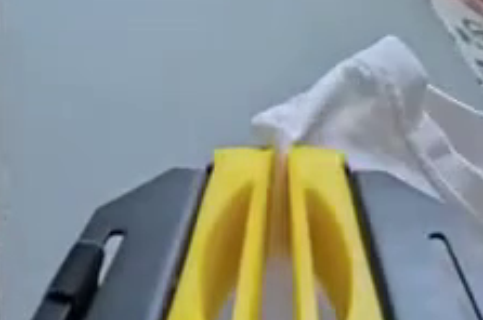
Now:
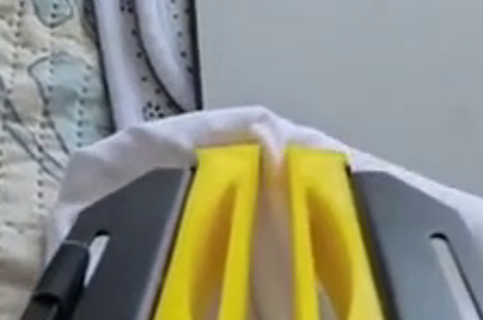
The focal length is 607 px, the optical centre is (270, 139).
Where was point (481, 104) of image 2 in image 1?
out of view
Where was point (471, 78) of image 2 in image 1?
out of view
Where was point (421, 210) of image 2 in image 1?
moved
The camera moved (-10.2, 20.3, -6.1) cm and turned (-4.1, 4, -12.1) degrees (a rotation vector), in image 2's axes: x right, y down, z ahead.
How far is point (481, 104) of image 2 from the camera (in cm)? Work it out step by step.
Match in image 1: out of view, so can't triangulate
Depth ≈ 35.4 cm
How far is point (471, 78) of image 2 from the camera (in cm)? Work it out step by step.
Match in image 1: out of view, so can't triangulate
Depth ≈ 36.4 cm
